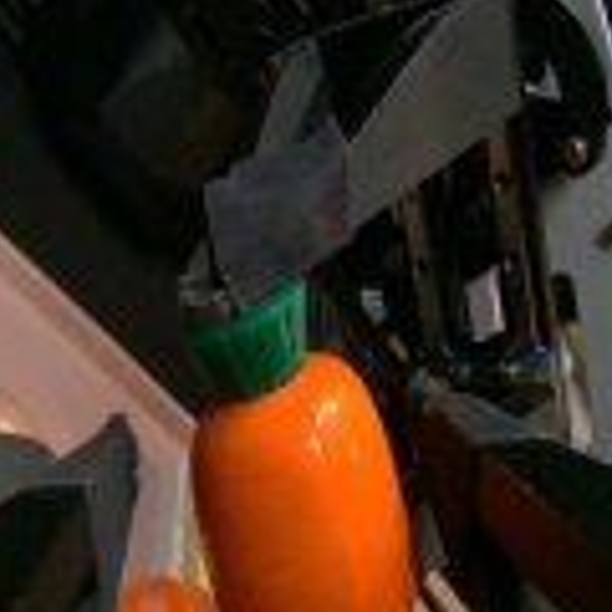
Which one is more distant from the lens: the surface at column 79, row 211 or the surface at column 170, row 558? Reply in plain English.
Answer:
As for the surface at column 79, row 211 and the surface at column 170, row 558, the farther away is the surface at column 79, row 211.
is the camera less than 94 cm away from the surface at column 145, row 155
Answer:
Yep
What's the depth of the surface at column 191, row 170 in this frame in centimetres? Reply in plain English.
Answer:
In camera coordinates, the surface at column 191, row 170 has a depth of 55.7 cm.
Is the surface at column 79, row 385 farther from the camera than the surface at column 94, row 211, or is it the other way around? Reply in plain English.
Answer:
Between the surface at column 79, row 385 and the surface at column 94, row 211, the greater distance from the camera belongs to the surface at column 94, row 211.
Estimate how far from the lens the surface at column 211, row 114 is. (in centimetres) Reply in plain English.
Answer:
Seen from the camera, the surface at column 211, row 114 lies at a depth of 54.3 cm.
